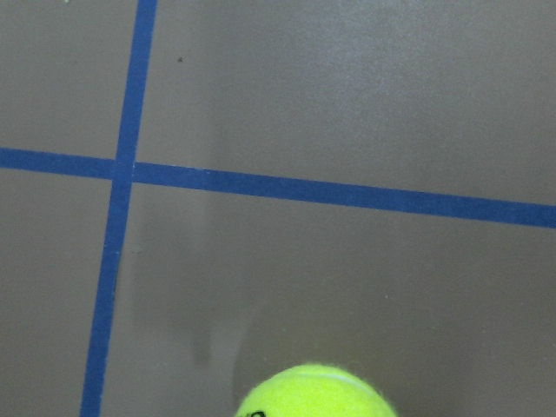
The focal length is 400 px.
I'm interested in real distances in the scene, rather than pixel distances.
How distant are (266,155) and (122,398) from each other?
0.443ft

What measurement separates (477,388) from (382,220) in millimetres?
86

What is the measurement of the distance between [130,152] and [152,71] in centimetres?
4.2

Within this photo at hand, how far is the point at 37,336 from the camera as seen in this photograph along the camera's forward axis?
197 mm

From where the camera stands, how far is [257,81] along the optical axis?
0.636 feet

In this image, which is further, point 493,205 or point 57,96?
point 57,96

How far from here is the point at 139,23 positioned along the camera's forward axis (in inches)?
7.89

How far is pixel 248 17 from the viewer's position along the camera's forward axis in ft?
0.642

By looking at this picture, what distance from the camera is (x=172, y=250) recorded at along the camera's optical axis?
193 mm

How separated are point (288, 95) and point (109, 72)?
91mm

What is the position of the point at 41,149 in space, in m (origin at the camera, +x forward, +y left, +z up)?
(0.201, 0.119, 0.029)

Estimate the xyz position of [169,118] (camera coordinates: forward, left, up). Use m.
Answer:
(0.197, 0.053, 0.043)

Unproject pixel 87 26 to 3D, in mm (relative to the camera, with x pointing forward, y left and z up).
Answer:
(203, 97, 92)

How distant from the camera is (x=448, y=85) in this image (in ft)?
0.611

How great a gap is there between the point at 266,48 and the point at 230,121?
39 millimetres

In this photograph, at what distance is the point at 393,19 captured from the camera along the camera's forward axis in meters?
0.190

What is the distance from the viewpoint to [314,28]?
19.3 centimetres

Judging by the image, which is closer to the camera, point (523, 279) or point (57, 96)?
point (523, 279)

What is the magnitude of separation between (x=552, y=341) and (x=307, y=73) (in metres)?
0.165

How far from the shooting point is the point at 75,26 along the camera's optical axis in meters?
0.203
